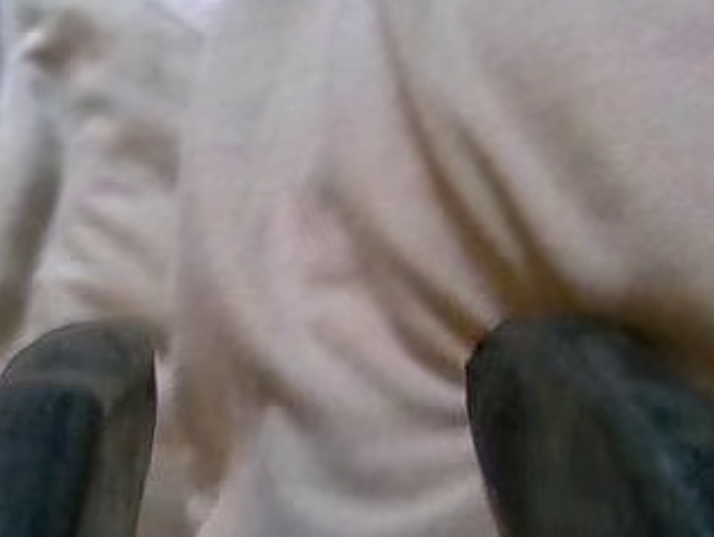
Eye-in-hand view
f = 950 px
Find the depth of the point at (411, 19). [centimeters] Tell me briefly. Estimated at 12.2 centimeters.
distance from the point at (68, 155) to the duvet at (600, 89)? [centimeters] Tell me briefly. Approximately 12.6 centimeters.
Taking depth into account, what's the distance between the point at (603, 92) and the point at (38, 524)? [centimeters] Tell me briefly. Just about 6.8 centimeters.
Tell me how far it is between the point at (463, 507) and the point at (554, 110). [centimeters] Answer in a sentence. The distance is about 4.5 centimeters.
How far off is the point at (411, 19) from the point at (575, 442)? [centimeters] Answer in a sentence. That's roughly 6.4 centimeters.
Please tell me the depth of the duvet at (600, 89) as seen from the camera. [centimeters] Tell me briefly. Close to 9.8 centimeters.
